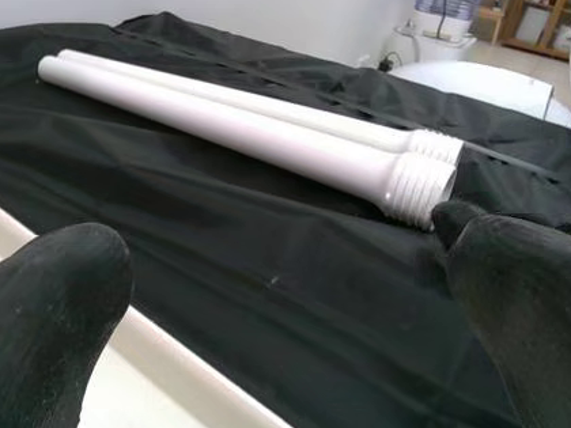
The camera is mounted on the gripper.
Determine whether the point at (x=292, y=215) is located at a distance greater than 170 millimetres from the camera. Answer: Yes
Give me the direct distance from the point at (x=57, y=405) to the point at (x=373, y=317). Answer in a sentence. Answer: The point at (x=373, y=317) lies at a distance from the point at (x=57, y=405) of about 211 millimetres.
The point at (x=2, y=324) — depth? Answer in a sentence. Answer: From the viewpoint of this photo, the point at (x=2, y=324) is 62 millimetres away.
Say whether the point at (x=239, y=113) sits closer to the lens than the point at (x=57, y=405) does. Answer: No
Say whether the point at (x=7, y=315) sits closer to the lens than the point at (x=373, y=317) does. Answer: Yes
